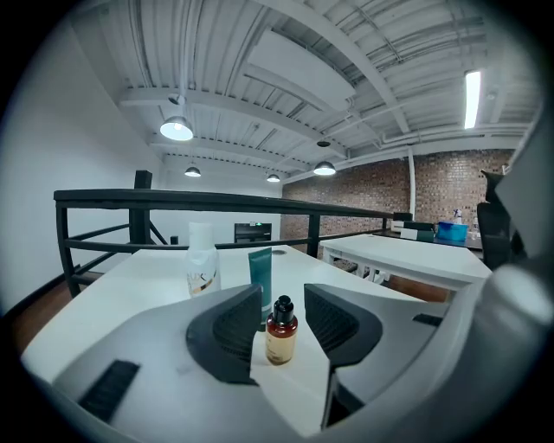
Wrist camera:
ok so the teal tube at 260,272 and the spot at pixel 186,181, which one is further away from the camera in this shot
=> The spot at pixel 186,181.
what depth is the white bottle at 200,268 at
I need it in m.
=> Around 0.12 m.
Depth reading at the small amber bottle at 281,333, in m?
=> The small amber bottle at 281,333 sits about 0.10 m away.
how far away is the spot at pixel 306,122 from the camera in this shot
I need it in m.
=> The camera is 2.68 m from the spot at pixel 306,122.
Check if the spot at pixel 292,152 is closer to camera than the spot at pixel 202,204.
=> no
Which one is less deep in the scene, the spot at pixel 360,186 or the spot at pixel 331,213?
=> It's the spot at pixel 331,213.
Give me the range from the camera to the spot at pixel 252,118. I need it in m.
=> Depth: 2.18 m.
